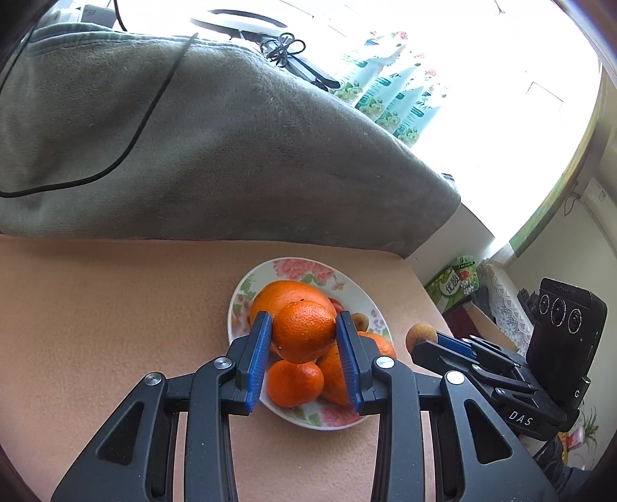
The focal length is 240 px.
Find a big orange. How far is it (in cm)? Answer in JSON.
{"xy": [282, 296], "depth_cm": 17.3}
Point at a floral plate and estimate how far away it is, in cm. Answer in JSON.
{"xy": [309, 270], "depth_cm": 26.5}
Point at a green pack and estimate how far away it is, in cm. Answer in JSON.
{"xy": [455, 280], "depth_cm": 67.6}
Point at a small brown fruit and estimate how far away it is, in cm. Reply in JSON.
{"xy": [419, 333], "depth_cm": 14.7}
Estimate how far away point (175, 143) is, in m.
0.139
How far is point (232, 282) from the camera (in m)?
0.229
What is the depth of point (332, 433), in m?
0.166
